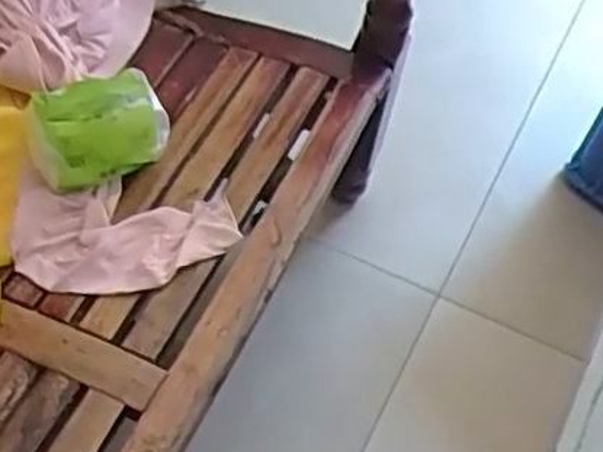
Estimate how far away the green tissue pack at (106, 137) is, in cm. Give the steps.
Opposite edges: (30, 154), (166, 111)
Physical span ≈ 14.3 cm
Apparent span = √((166 - 30)² + (154 - 111)²) = 143 px
Focal length ≈ 860 px
Depth = focal length · physical span / apparent span = 860 · 14.3 / 143 = 86.0 cm
